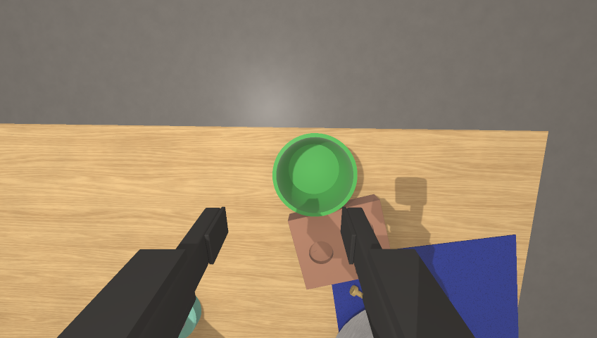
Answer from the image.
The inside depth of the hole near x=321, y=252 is 0.3in.
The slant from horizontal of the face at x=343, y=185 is 78 degrees.
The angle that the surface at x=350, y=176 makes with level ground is 83 degrees.
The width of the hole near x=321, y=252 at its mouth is 1.4in.
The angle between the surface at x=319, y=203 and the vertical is 12 degrees.
